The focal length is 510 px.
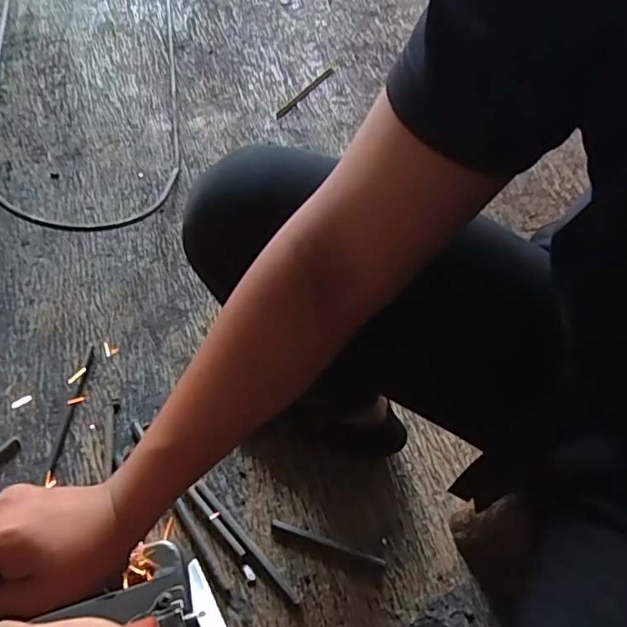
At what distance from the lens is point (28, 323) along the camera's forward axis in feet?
2.623

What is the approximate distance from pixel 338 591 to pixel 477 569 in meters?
0.177

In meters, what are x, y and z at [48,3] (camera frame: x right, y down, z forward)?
(-0.673, -0.788, 1.283)

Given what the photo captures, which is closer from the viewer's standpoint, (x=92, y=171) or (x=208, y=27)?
(x=92, y=171)

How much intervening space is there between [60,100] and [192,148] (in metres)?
0.322

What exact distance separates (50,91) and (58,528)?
106.8 cm

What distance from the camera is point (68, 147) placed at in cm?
100.9

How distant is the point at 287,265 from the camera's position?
1.019ft

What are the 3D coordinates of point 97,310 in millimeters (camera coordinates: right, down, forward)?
(-348, -5, 821)

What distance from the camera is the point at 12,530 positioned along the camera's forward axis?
0.304 m

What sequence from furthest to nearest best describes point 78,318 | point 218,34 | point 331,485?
point 218,34 > point 78,318 > point 331,485

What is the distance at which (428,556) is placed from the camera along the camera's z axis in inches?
26.65

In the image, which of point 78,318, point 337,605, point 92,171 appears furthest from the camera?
point 92,171

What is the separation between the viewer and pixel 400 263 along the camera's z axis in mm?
307

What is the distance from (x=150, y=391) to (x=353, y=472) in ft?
1.041

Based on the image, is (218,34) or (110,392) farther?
(218,34)

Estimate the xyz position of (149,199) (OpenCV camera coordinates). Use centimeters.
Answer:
(-30.8, -21.4, 95.7)

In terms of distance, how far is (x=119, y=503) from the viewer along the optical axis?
1.108 ft

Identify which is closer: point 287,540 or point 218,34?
point 287,540

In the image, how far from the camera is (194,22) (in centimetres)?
127.6

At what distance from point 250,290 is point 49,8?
1.363 m

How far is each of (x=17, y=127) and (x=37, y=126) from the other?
39 millimetres

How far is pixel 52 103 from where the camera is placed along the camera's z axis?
107.2 centimetres
